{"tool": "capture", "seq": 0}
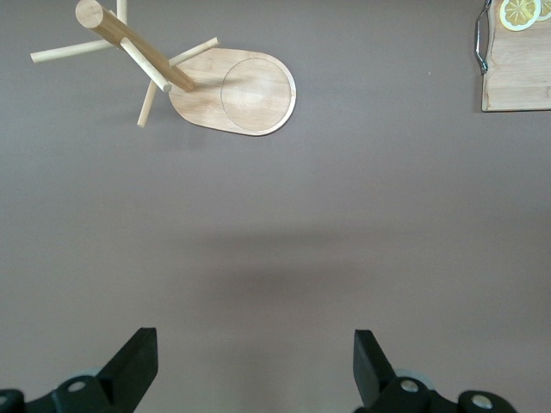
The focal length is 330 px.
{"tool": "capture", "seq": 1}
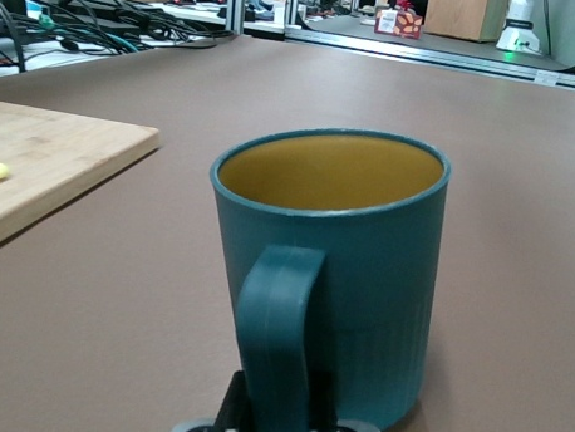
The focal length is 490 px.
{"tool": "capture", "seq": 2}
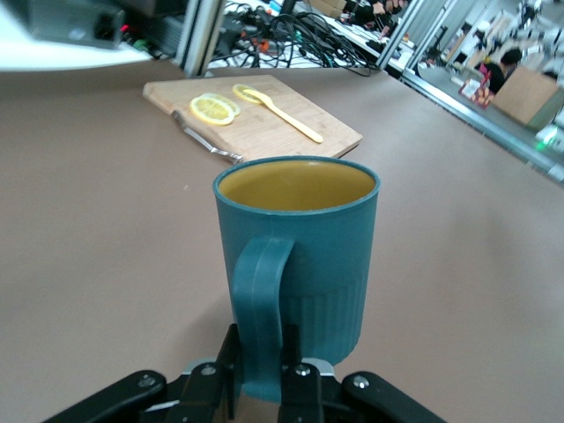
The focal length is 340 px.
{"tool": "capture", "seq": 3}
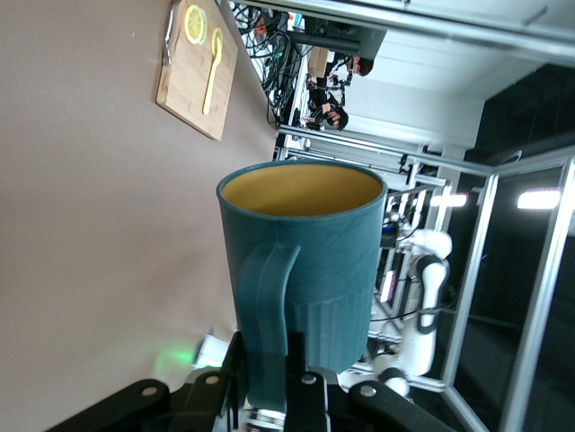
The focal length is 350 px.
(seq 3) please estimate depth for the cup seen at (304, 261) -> I'd say 143 mm.
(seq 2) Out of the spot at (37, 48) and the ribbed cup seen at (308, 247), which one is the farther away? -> The spot at (37, 48) sits farther back.
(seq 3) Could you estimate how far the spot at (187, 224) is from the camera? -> Roughly 831 mm.
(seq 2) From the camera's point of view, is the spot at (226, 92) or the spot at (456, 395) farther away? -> I think the spot at (226, 92).
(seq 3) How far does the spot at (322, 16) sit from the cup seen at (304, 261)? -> Roughly 674 mm in a straight line.
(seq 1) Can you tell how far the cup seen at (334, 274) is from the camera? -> 141 mm.
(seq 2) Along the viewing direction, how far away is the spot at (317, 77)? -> 930 mm from the camera.
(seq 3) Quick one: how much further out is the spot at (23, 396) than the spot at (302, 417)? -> Roughly 318 mm farther from the camera.
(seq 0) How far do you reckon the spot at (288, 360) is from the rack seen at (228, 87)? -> Somewhere around 517 mm.
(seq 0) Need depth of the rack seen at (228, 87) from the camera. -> Roughly 565 mm.
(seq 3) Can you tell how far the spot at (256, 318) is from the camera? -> About 129 mm from the camera.
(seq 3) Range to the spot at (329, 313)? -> Estimated at 156 mm.
